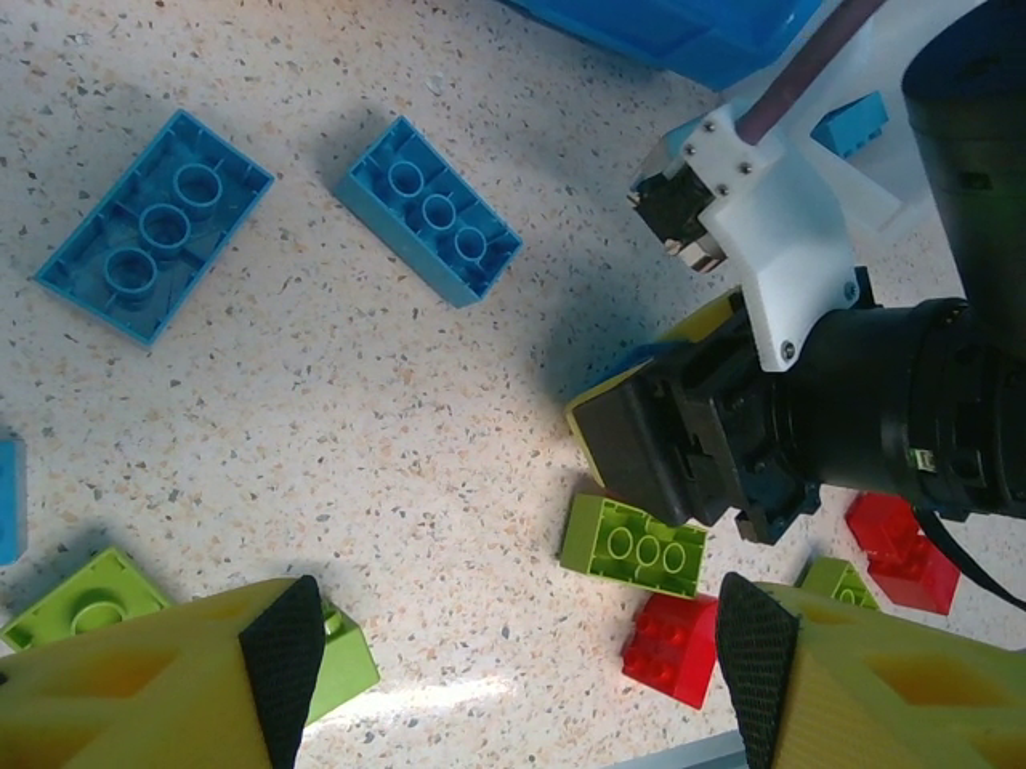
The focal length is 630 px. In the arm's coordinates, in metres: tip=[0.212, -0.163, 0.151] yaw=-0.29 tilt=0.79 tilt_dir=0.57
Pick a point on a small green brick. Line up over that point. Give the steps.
Small green brick: at (614, 540)
Spot straight below the gripper: (294, 518)
Offset right in the image: about 0.128 m
Offset up in the image: about -0.015 m
Image right, in the arm's axes = (cos(yaw), sin(yaw)) = (cos(-0.29), sin(-0.29)) = (0.958, -0.286)
Image up, in the arm's axes = (-sin(yaw), cos(yaw)) = (0.286, 0.958)
Move = offset right * image right + offset up * image up = 0.128 * (0.958, -0.286) + (-0.015) * (0.286, 0.958) = (0.118, -0.051) m
New position = tip + move = (0.212, -0.163) + (0.118, -0.051) = (0.330, -0.214) m
Distance to move = sqrt(0.118^2 + (-0.051)^2) = 0.129 m
Lined up to begin with (within 0.02 m)? 0.129 >= 0.02, so no
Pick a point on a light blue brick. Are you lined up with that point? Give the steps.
Light blue brick: at (401, 188)
Spot straight below the gripper: (294, 518)
Offset right in the image: about 0.029 m
Offset up in the image: about 0.117 m
Image right, in the arm's axes = (cos(yaw), sin(yaw)) = (cos(-0.29), sin(-0.29)) = (0.958, -0.286)
Image up, in the arm's axes = (-sin(yaw), cos(yaw)) = (0.286, 0.958)
Move = offset right * image right + offset up * image up = 0.029 * (0.958, -0.286) + 0.117 * (0.286, 0.958) = (0.061, 0.104) m
New position = tip + move = (0.212, -0.163) + (0.061, 0.104) = (0.273, -0.059) m
Distance to move = sqrt(0.061^2 + 0.104^2) = 0.121 m
Lined up (within 0.02 m)? 0.121 >= 0.02, so no
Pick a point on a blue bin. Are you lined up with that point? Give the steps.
Blue bin: at (714, 40)
Spot straight below the gripper: (294, 518)
Offset right in the image: about 0.152 m
Offset up in the image: about 0.197 m
Image right, in the arm's axes = (cos(yaw), sin(yaw)) = (cos(-0.29), sin(-0.29)) = (0.958, -0.286)
Image up, in the arm's axes = (-sin(yaw), cos(yaw)) = (0.286, 0.958)
Move = offset right * image right + offset up * image up = 0.152 * (0.958, -0.286) + 0.197 * (0.286, 0.958) = (0.202, 0.145) m
New position = tip + move = (0.212, -0.163) + (0.202, 0.145) = (0.414, -0.018) m
Distance to move = sqrt(0.202^2 + 0.145^2) = 0.249 m
Lined up (within 0.02 m)? 0.249 >= 0.02, so no
